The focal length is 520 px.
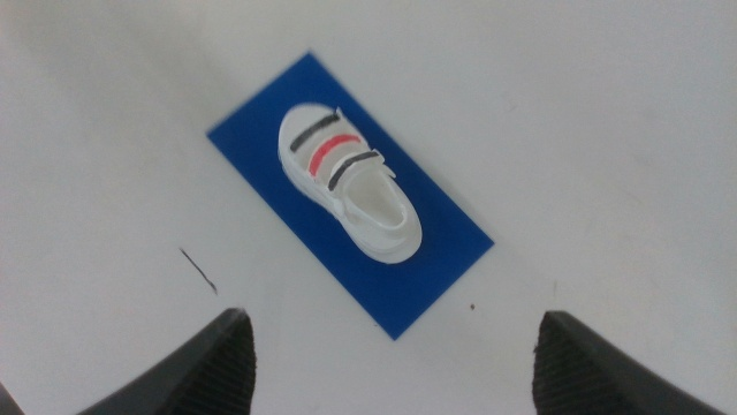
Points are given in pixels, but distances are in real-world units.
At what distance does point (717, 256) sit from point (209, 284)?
0.36 metres

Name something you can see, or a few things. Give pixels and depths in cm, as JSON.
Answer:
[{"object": "mat", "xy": [449, 259], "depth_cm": 37.0}, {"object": "sandal", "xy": [351, 186], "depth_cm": 33.2}]

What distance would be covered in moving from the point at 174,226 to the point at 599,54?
1.136ft

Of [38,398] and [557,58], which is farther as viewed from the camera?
[557,58]

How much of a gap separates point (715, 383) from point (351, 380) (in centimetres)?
25.0

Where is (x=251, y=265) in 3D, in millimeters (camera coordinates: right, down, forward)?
(-82, 41, 363)

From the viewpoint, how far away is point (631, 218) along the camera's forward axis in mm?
384

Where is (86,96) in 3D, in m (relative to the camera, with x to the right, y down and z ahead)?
(-0.200, -0.078, 0.372)

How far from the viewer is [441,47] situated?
39.8cm

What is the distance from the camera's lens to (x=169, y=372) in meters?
0.09

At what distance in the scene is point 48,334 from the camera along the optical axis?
0.35 metres

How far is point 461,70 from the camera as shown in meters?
0.40

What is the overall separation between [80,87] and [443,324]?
30.7 cm

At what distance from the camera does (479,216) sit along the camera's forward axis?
0.38m

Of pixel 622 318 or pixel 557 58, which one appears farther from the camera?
pixel 557 58

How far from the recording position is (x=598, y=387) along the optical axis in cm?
9.0

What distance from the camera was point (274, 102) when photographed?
0.38m

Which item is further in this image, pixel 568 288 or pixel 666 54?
pixel 666 54
